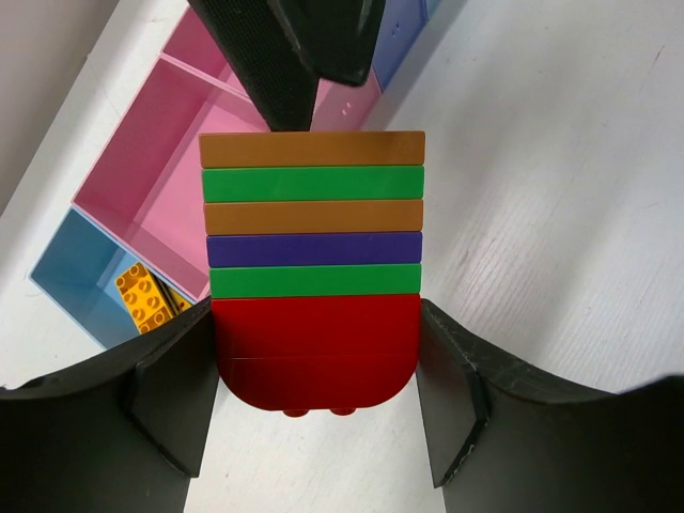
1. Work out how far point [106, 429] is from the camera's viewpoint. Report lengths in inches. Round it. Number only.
3
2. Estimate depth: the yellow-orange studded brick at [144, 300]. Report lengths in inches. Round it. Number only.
13
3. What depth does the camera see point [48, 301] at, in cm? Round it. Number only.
44
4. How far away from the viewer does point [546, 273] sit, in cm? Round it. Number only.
30
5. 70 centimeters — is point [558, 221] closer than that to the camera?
Yes
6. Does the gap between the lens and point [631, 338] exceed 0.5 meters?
No
